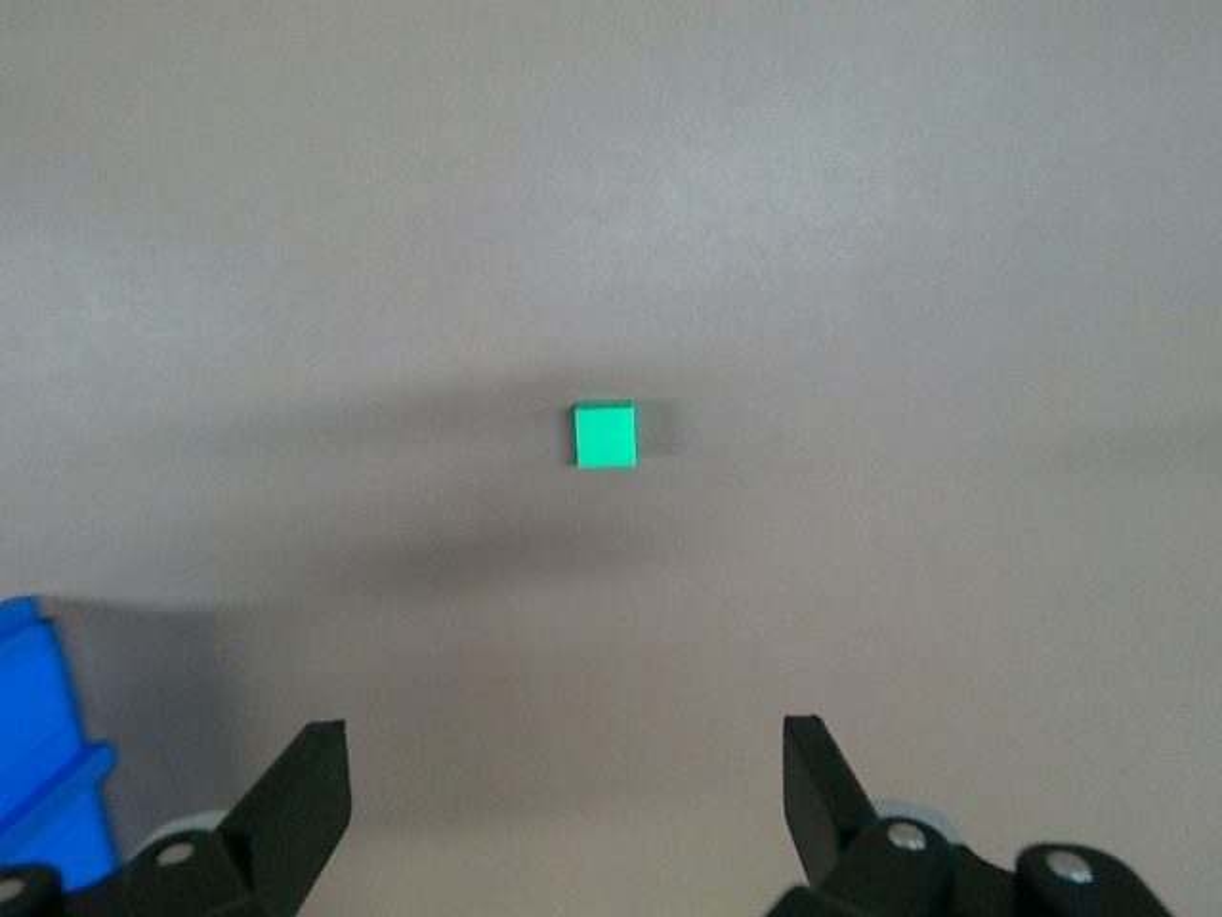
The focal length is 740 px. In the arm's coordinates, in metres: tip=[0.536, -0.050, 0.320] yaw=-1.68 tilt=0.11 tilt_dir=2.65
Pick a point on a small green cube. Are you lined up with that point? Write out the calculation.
Small green cube: at (604, 425)
Spot straight below the gripper: (611, 458)
Gap right in the image: about -0.004 m
Gap up in the image: about 0.020 m
Image right, in the arm's axes = (cos(yaw), sin(yaw)) = (cos(-1.68), sin(-1.68)) = (-0.109, -0.994)
Image up, in the arm's axes = (-sin(yaw), cos(yaw)) = (0.994, -0.109)
Move = gap right * image right + gap up * image up = -0.004 * (-0.109, -0.994) + 0.020 * (0.994, -0.109) = (0.020, 0.002) m
New position = tip + move = (0.536, -0.050) + (0.020, 0.002) = (0.556, -0.048) m
Distance to move = sqrt(0.020^2 + 0.002^2) = 0.02010 m
Lined up (within 0.02 m)? 0.02010 >= 0.02, so no
